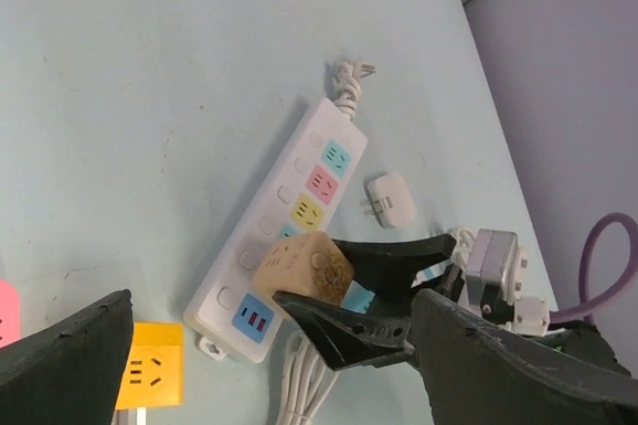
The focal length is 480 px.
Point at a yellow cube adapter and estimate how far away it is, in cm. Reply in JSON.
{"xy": [153, 374], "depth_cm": 33.3}
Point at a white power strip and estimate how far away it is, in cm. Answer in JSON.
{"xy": [294, 204], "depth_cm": 47.7}
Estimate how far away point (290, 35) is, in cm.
57.4
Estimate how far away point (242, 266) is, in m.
0.43
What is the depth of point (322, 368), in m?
0.45
